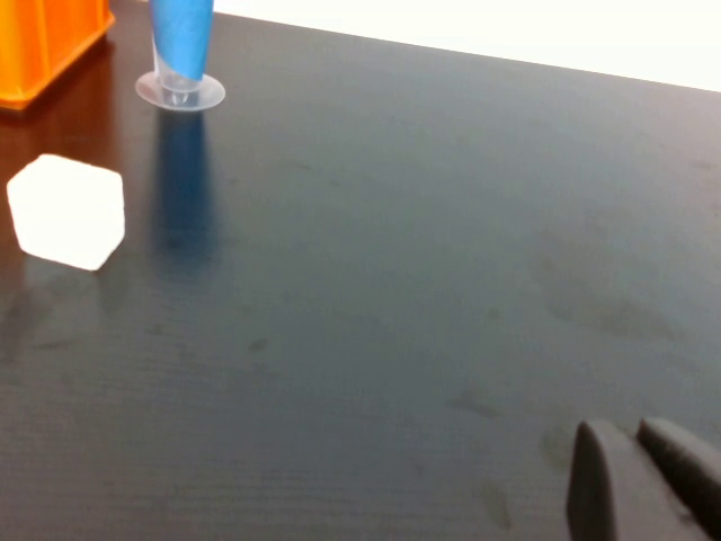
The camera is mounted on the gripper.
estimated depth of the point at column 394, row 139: 16.7 inches
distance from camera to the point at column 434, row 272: 12.7 inches
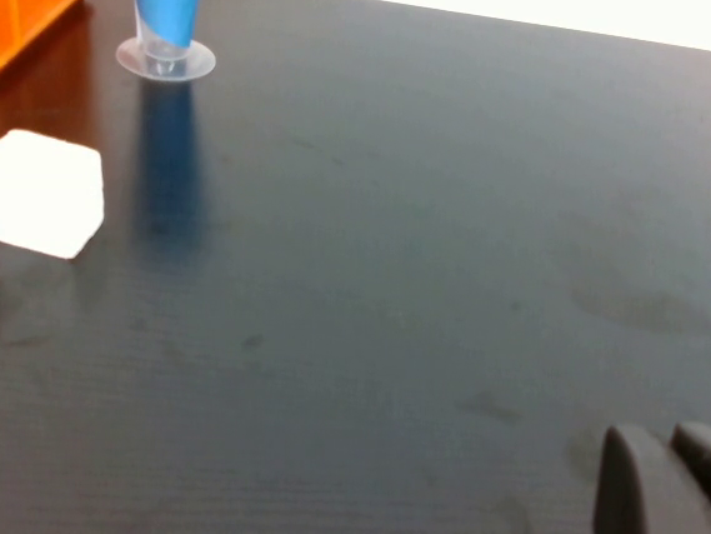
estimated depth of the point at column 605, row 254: 13.5 inches
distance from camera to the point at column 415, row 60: 19.1 inches
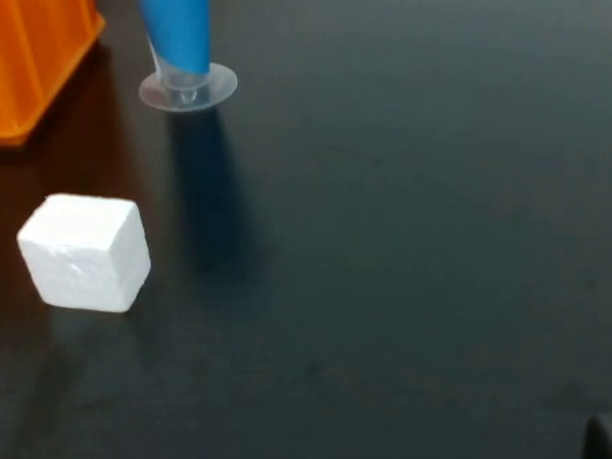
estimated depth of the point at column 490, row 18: 19.8 inches
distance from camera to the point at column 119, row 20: 21.2 inches
